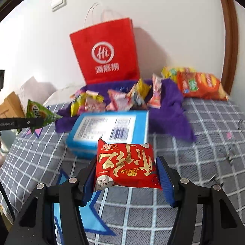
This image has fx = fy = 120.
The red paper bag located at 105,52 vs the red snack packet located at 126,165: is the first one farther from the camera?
yes
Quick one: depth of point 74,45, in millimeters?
I'd estimate 342 mm.
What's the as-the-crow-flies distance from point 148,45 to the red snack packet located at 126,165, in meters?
Looks like 0.506 m.
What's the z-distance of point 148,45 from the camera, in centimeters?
It's 41.5 cm away.
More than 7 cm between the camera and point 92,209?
yes
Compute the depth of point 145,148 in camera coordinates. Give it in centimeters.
11.0 cm from the camera.
